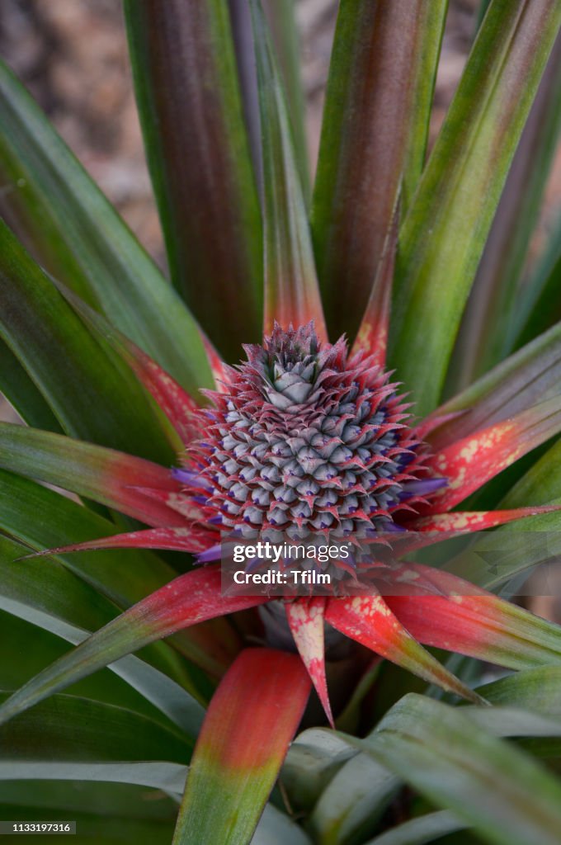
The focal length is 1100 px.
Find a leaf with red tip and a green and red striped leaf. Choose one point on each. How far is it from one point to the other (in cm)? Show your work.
Leaf with red tip: pixel (145, 540), depth ≈ 36.8 cm
Green and red striped leaf: pixel (389, 639), depth ≈ 34.0 cm
Difference across the image ≈ 8.3 cm
Depth difference = 36.8 - 34.0 = 2.8 cm
Straight-line distance = sqrt(difference across the image^2 + depth difference^2) = sqrt(8.3^2 + 2.8^2) = 8.8 cm
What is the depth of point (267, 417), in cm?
36.4
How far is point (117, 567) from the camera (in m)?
0.40
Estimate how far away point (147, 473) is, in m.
0.39
